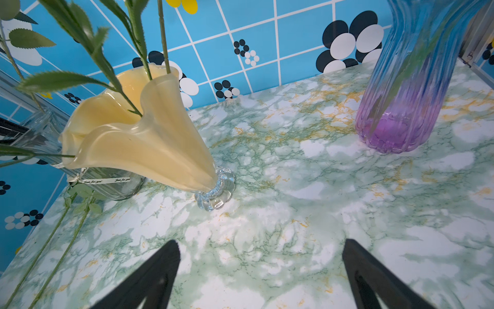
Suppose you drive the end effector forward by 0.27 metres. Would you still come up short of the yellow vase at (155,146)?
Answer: No
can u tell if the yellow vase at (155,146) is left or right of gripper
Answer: left
